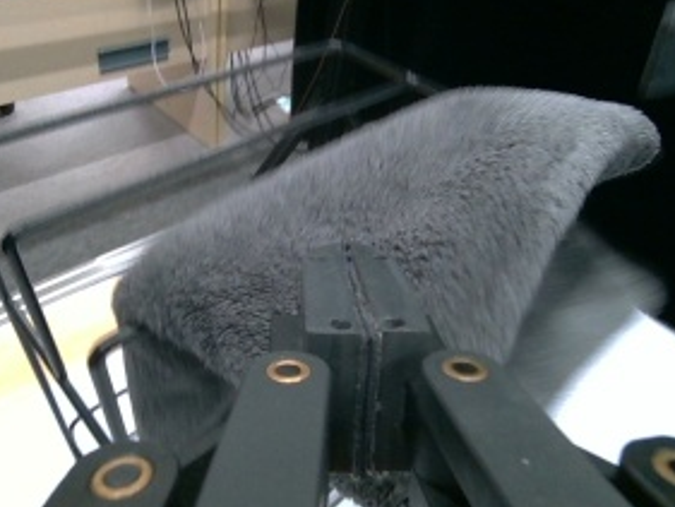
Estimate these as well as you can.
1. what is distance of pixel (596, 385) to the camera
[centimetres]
48.3 centimetres
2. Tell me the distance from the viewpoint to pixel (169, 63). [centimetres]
149.8 centimetres
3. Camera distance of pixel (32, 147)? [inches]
64.2 inches
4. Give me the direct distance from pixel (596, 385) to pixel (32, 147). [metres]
1.749 metres
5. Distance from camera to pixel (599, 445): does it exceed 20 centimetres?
yep
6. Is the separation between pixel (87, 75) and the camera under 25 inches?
nope
